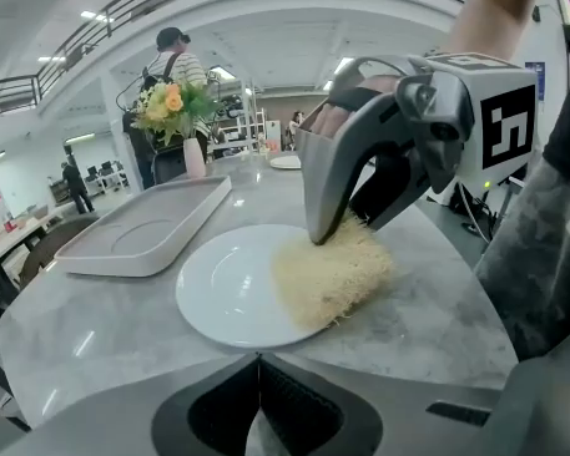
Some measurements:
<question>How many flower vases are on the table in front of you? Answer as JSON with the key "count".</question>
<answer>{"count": 1}</answer>
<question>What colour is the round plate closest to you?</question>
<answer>White</answer>
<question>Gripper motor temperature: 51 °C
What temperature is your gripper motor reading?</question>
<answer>51 °C</answer>
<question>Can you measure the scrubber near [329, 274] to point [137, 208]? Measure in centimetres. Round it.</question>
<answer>40 cm</answer>
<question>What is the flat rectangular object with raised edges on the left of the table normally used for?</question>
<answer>Carrying food or dishes</answer>
